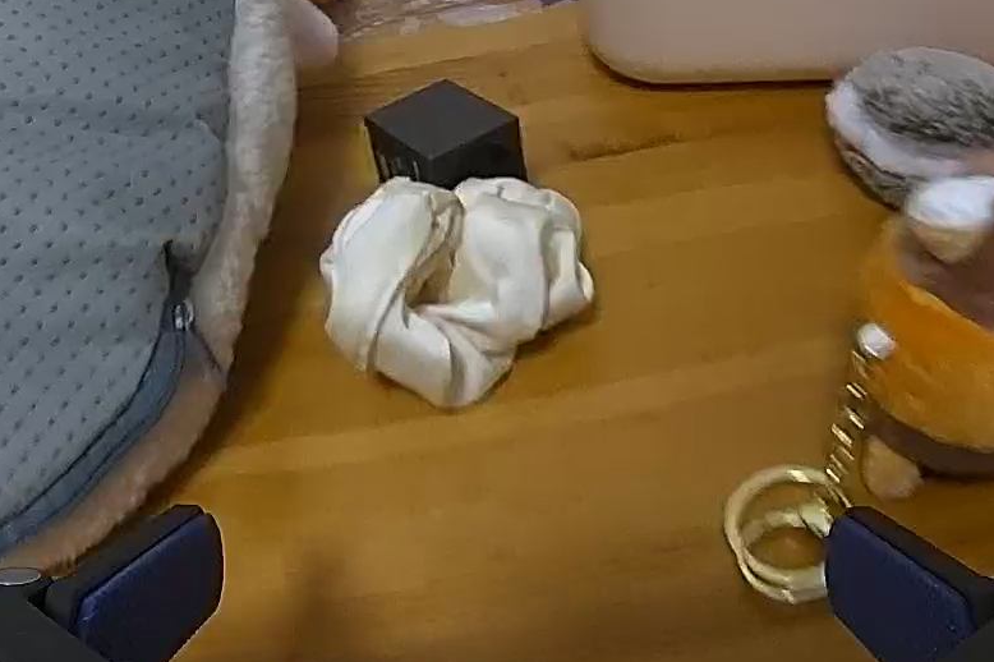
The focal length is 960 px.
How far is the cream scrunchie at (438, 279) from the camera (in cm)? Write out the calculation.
Actual span ≈ 5.1 cm
Opposite edges: (380, 189), (516, 347)
Span in pixels = √((516 - 380)² + (347 - 189)²) = 208 px
Distance from the camera = focal length × actual span / span in pixels = 960 × 5.1 / 208 = 23.5 cm
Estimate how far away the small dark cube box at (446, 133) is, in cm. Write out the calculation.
Actual span ≈ 4.6 cm
Opposite edges: (370, 143), (517, 125)
Span in pixels = √((517 - 370)² + (143 - 125)²) = 148 px
Distance from the camera = focal length × actual span / span in pixels = 960 × 4.6 / 148 = 29.8 cm
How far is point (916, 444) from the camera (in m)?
0.19
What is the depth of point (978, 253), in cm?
16.6
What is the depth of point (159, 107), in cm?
21.4
